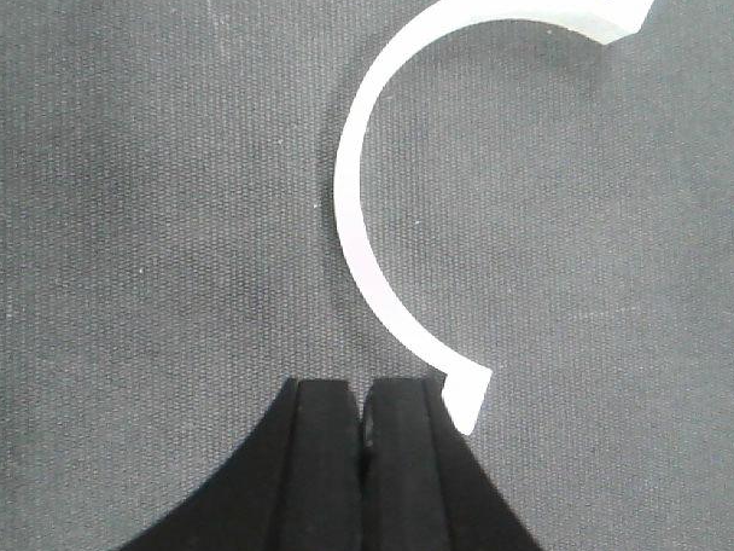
How far away from the viewer does the spot at pixel [321, 465] sit?
Options: 14.7 cm | 4.9 cm | 8.5 cm
8.5 cm
How far is the spot at pixel [321, 465] from the spot at pixel [301, 444]?
0.5 cm
Check whether the distance from the camera to the spot at pixel [223, 442] exceeds 10 cm.
Options: No | Yes
Yes
